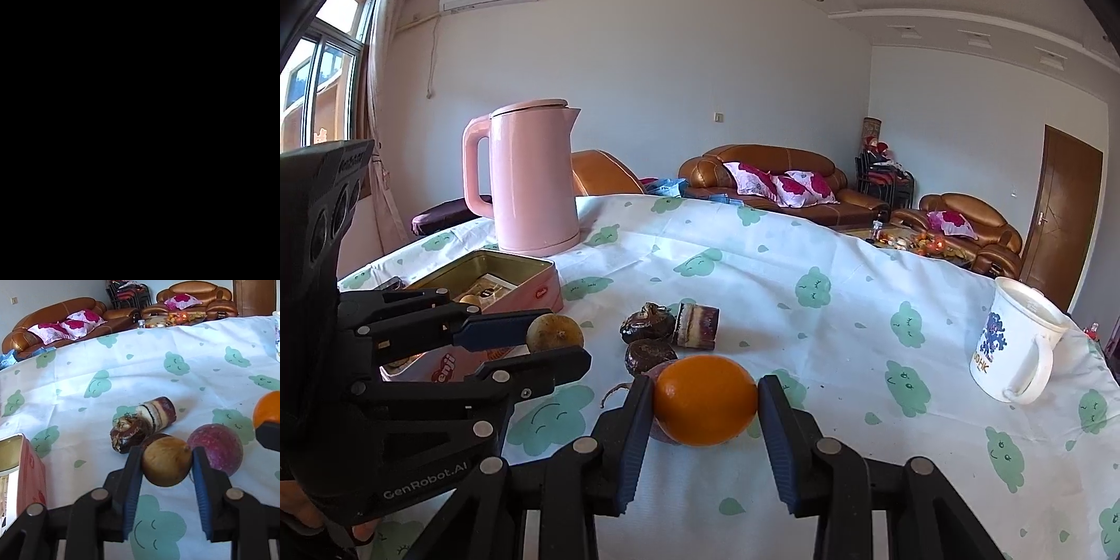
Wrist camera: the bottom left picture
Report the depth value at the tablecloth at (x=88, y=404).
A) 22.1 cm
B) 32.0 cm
B

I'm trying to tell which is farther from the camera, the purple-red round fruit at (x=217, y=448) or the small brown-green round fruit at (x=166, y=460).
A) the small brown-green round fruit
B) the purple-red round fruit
B

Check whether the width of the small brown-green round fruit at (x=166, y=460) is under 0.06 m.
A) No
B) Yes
B

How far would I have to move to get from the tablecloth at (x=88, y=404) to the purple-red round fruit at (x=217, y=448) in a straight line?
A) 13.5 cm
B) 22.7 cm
B

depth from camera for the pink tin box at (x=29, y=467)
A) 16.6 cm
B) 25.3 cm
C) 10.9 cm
A

